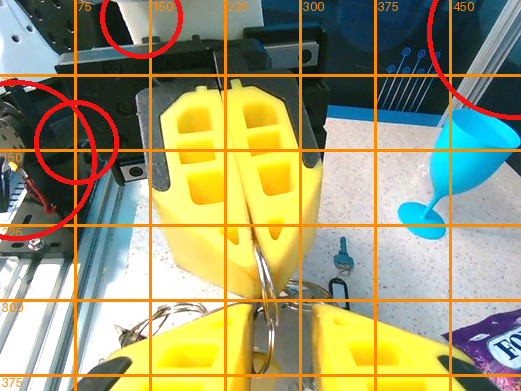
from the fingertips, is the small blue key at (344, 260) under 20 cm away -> no
